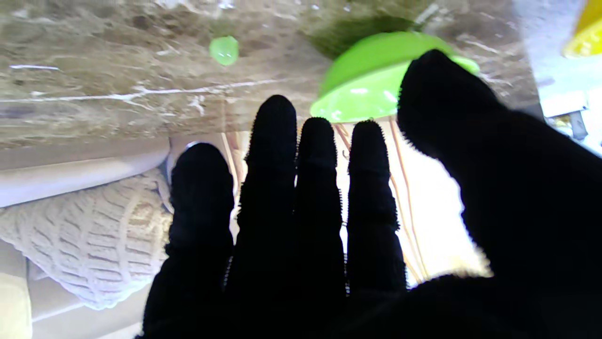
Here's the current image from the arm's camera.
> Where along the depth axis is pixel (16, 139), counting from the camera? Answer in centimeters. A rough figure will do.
About 30 centimeters
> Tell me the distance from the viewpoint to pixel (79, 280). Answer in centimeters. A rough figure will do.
About 31 centimeters
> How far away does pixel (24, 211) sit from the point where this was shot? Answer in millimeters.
About 316 millimeters
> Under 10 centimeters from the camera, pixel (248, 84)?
Nope
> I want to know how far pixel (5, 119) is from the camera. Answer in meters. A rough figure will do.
About 0.25 meters
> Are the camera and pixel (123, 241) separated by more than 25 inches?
Nope
